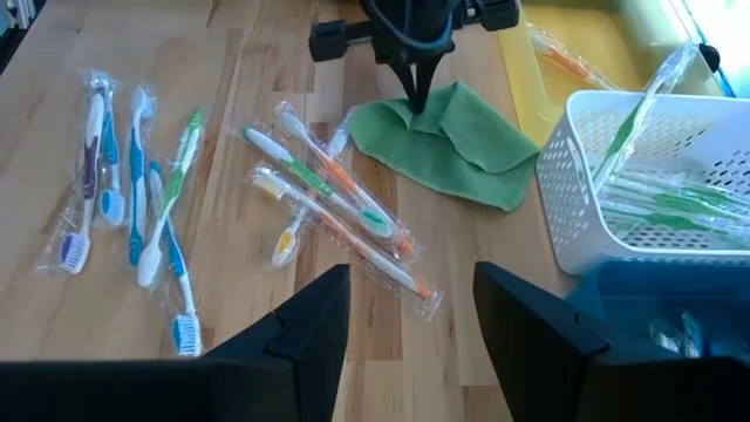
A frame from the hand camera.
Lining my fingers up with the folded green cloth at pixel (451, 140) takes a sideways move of 6 cm right.
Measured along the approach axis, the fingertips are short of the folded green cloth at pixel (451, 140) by 28 cm.
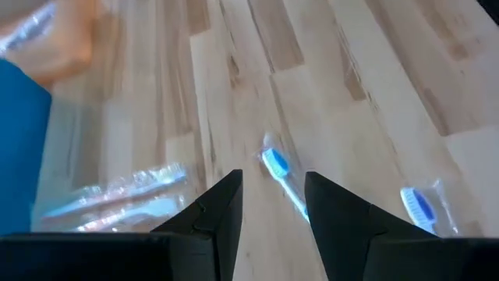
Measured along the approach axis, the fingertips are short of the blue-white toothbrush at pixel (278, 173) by 11 cm.
